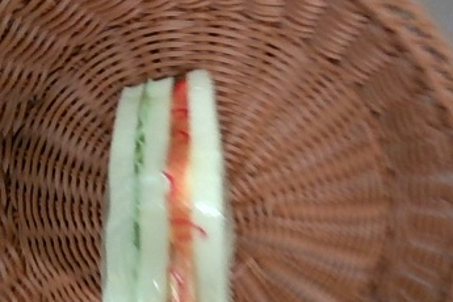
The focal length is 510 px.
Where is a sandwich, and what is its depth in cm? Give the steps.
Position in the image: (168, 256)
Edge pixels: (103, 249), (231, 249)
Span in pixels = 231 - 103 = 128 px
Actual span ≈ 5.4 cm
Depth = focal length · actual span / span in pixels = 510 · 5.4 / 128 = 21.5 cm
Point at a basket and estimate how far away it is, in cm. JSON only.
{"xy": [359, 126], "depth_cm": 27.5}
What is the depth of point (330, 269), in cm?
29.6
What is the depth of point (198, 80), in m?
0.25
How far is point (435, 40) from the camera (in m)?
0.23
